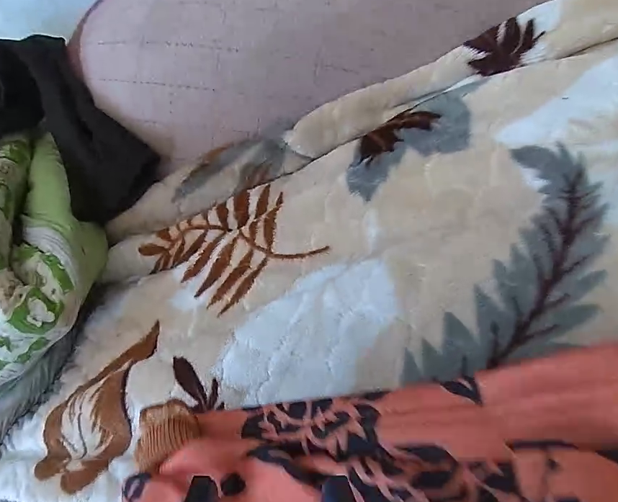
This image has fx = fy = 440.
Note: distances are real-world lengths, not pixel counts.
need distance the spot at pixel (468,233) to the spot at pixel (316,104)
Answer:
6.4 inches.
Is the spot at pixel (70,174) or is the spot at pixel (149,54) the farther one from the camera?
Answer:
The spot at pixel (70,174).
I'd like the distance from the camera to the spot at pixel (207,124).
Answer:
13.0 inches.
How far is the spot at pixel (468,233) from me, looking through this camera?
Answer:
8.1 inches.
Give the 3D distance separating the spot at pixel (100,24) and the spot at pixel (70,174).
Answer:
5.9 inches.
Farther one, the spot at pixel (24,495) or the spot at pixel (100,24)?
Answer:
The spot at pixel (100,24).
